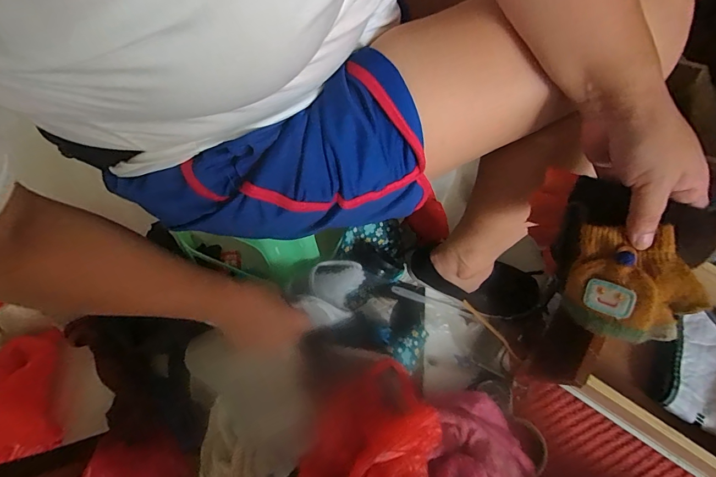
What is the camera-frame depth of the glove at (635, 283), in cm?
29.6
